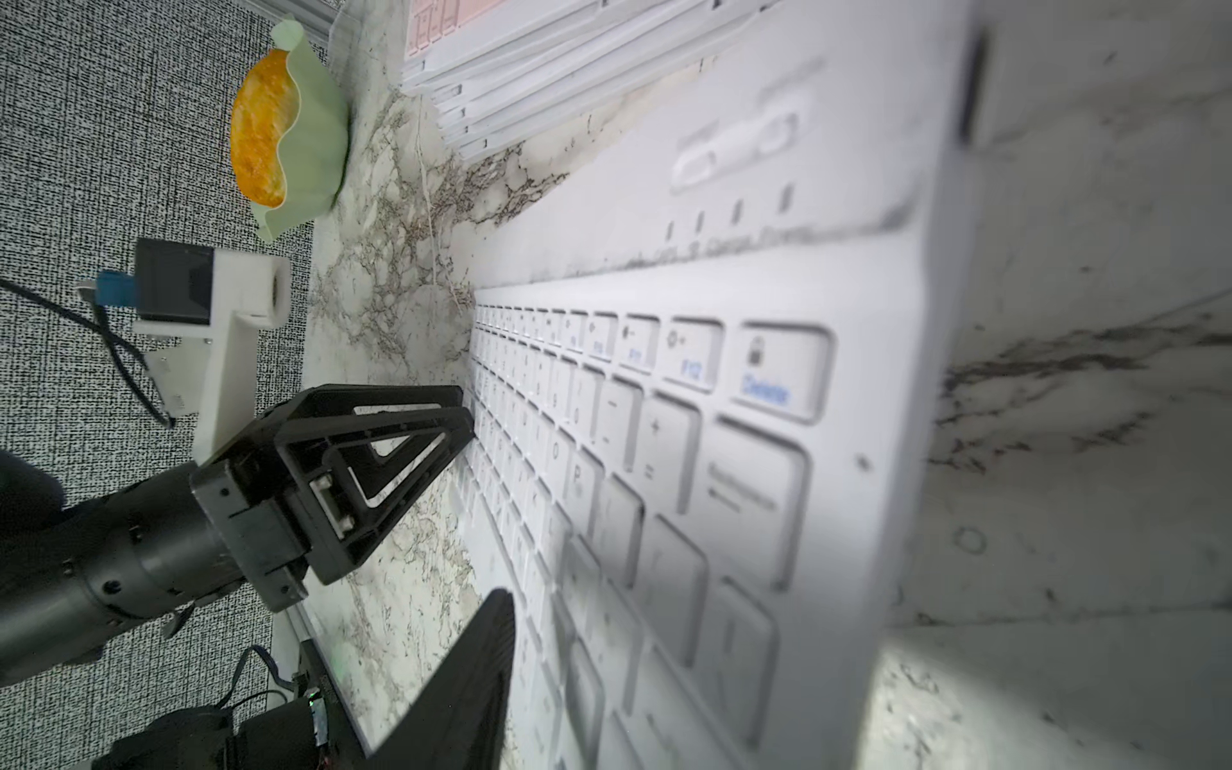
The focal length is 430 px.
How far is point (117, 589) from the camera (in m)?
0.177
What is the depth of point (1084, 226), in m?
0.089
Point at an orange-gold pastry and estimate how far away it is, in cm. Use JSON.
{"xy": [263, 110], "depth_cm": 42.6}
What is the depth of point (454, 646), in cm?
7.6
